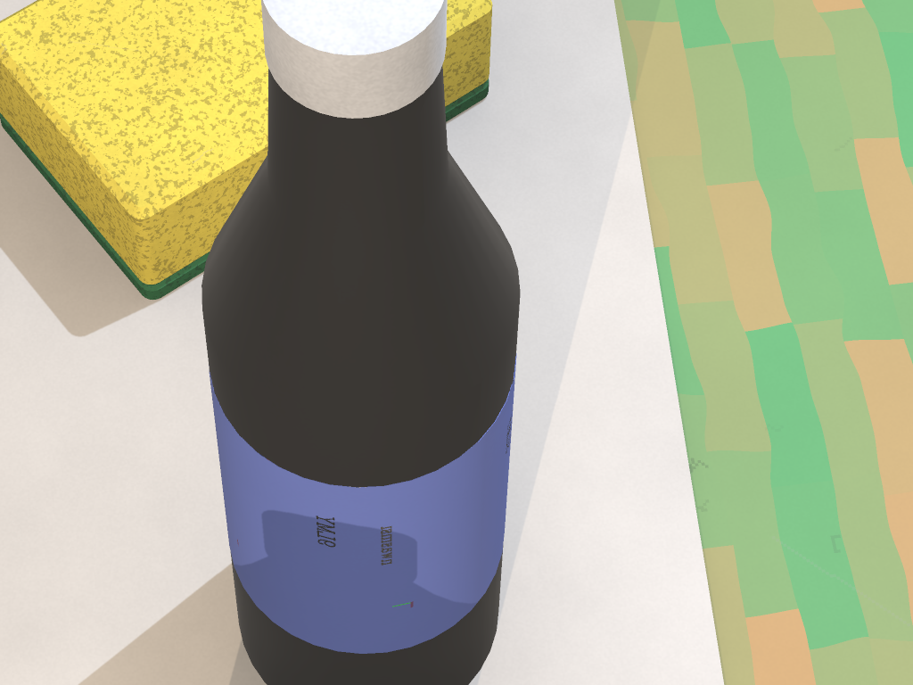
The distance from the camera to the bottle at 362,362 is 50.4 cm.
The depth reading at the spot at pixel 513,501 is 66.2 cm.
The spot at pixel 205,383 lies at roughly 67.7 cm from the camera.
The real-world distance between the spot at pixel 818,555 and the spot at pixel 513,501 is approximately 7.2 cm.
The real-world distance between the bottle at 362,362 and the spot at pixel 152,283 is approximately 18.7 cm.
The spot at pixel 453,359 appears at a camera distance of 51.1 cm.
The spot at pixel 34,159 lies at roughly 70.4 cm from the camera.
